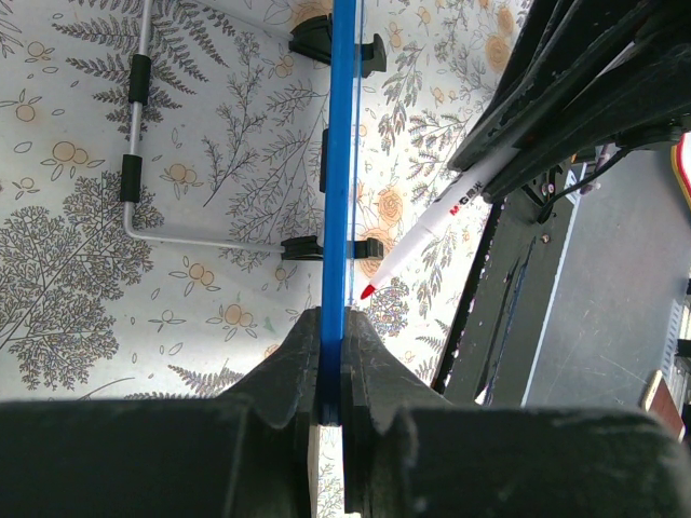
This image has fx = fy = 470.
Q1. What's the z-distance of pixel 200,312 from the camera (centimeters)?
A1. 28.7 cm

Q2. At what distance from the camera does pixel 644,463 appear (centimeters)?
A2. 3.3 cm

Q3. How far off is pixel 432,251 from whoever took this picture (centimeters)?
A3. 41.1 cm

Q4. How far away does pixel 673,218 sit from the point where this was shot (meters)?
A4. 0.739 m

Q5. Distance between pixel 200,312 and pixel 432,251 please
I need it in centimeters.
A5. 21.1 cm

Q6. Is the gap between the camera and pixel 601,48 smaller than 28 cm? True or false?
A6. true

